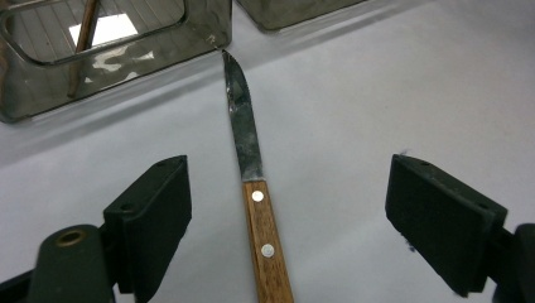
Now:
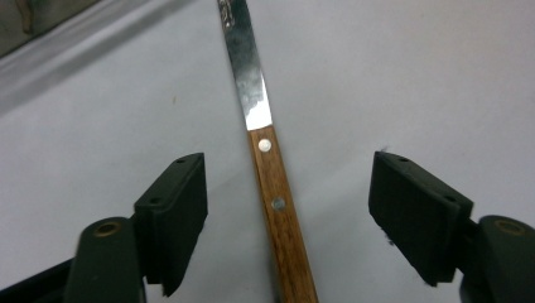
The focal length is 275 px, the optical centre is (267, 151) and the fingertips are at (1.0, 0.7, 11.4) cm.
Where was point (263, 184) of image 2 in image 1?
[254, 231]
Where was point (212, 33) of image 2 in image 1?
[219, 108]
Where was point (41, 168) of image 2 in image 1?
[43, 207]
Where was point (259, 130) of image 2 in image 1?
[253, 183]
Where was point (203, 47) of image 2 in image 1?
[210, 117]
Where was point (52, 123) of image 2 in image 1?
[67, 168]
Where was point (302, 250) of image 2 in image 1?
[289, 297]
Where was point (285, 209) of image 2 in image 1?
[274, 257]
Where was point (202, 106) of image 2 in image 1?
[204, 162]
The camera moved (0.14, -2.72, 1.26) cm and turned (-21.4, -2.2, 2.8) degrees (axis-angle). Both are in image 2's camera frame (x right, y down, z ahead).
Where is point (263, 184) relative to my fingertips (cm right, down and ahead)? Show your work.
In image 1: (254, 231)
Lens distortion: small
Without the rotation = (254, 231) rotated by (21.4, 2.2, -2.8) degrees = (266, 126)
Shift in y = 126 − 184 = -58 px
Pixels from centre = 126 − 151 = -25 px
Depth = (focal length × move down − pixels from centre × move ahead) ÷ shift = (275 × (-2.72) − (-25) × 1.26) ÷ (-58) = (-748 − (-31.5)) ÷ (-58) = -716.5 ÷ (-58) = 12.4 cm
Right of the camera = (x − centre x) × depth ÷ focal length = (263 − 267) × 12.4 ÷ 275 = -0.2 cm
Down from the camera = (y − centre y) × depth ÷ focal length = (184 − 151) × 12.4 ÷ 275 = 1.5 cm
From the fingertips = (right, down, depth) − fingertips = (-0.2, 1.5, 12.4) − (1.0, 0.7, 11.4) = (-1.2, 0.8, 1.0) cm
Would closing now pinch that exact spot? maybe
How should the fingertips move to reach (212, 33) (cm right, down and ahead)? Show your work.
In image 1: (219, 108)
Lens distortion: small
Without the rotation = (219, 108) rotated by (21.4, 2.2, -2.8) degrees = (219, -6)
Shift in y = -6 − 33 = -39 px
Pixels from centre = -6 − 151 = -157 px
Depth = (focal length × move down − pixels from centre × move ahead) ÷ shift = (275 × (-2.72) − (-157) × 1.26) ÷ (-39) = (-748 − (-197.82)) ÷ (-39) = -550.18 ÷ (-39) = 14.1 cm
Right of the camera = (x − centre x) × depth ÷ focal length = (212 − 267) × 14.1 ÷ 275 = -2.8 cm
Down from the camera = (y − centre y) × depth ÷ focal length = (33 − 151) × 14.1 ÷ 275 = -6.1 cm
From the fingertips = (right, down, depth) − fingertips = (-2.8, -6.1, 14.1) − (1.0, 0.7, 11.4) = (-3.8, -6.8, 2.7) cm
Would closing now pinch that exact spot? no
